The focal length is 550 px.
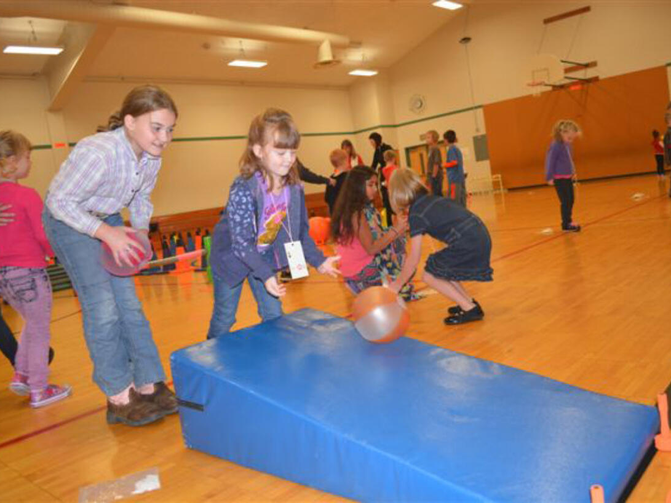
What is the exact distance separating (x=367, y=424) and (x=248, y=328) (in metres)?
0.93

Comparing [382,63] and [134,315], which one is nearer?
[134,315]

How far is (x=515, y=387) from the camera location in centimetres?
171

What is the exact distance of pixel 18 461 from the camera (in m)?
2.20

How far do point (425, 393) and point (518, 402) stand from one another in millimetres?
270

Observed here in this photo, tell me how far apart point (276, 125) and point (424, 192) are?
1363 mm

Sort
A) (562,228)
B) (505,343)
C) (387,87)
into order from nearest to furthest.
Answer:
(505,343)
(562,228)
(387,87)

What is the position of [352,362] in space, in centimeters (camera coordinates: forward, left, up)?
(196, -6, -39)

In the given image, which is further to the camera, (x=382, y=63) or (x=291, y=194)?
(x=382, y=63)

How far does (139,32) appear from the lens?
1161 cm

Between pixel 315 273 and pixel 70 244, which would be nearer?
pixel 70 244

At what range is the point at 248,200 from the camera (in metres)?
2.29

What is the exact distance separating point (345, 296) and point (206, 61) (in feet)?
36.7

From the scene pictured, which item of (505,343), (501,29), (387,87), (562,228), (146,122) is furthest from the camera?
(387,87)

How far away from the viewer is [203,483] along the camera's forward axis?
6.00ft

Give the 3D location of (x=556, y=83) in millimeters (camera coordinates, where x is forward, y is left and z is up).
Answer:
(13989, -5630, 4272)

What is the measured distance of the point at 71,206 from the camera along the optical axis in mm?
2041

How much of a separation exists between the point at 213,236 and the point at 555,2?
47.9ft

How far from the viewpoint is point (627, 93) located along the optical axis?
1362cm

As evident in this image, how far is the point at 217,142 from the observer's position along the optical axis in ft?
51.0

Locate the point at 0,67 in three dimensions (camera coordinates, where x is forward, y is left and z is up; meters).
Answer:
(11.52, 6.94, 3.81)

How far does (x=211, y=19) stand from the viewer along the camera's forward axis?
35.8 ft

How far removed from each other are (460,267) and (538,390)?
5.40 feet
